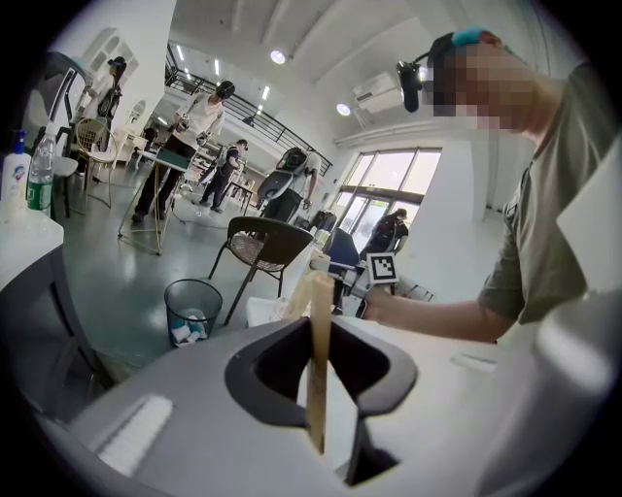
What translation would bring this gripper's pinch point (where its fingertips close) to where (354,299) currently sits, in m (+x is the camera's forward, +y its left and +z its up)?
(0.182, -0.077, -0.055)

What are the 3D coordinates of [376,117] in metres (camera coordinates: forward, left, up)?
(3.881, -2.190, 4.559)

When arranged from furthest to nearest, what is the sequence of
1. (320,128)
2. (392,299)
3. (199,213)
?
(320,128) > (199,213) > (392,299)

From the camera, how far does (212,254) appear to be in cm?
128.4

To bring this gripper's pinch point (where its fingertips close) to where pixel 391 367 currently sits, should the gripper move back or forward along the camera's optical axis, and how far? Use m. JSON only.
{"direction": "back", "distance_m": 0.057}

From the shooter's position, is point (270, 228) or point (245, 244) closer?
point (270, 228)

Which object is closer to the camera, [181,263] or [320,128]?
[181,263]

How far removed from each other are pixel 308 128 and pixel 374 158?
273.8 cm

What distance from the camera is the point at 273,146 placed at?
4.382 m

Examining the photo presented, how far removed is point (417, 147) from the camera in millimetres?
3297

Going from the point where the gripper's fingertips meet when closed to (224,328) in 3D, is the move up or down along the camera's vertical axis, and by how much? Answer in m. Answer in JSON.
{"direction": "down", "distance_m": 0.401}

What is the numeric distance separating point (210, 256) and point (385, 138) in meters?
5.727

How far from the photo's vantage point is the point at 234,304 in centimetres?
71.8

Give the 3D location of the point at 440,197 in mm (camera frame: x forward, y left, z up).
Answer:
(2393, -2631, 1052)

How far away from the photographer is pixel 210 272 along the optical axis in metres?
1.042

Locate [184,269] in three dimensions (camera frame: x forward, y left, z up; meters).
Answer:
(0.868, 0.954, -0.158)

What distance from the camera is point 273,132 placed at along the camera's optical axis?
438.7cm

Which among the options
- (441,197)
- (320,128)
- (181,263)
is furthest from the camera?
(320,128)

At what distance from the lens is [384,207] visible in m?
3.813

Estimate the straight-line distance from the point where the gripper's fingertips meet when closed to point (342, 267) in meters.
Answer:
0.209

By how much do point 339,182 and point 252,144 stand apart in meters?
3.407

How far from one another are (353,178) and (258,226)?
5.426m

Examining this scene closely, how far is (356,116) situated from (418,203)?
3855 millimetres

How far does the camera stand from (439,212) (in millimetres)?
2363

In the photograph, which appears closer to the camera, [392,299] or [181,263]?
[392,299]

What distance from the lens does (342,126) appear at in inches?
192.82

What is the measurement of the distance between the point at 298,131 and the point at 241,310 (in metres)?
6.088
